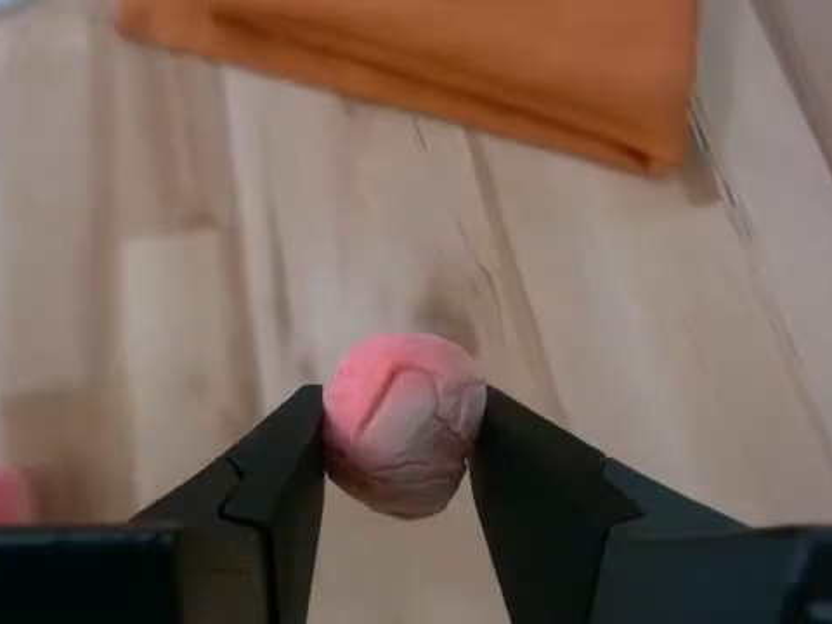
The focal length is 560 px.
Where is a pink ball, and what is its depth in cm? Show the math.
Location: (401, 422)
Edges: (368, 507), (427, 333)
Span in pixels = sqrt((427 - 368)^2 + (507 - 333)^2) = 184 px
Actual span ≈ 3.0 cm
Distance from the camera = focal length * actual span / span in pixels = 560 * 3.0 / 184 = 9.1 cm
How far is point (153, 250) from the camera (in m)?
0.200
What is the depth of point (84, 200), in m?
0.206
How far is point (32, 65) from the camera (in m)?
0.224
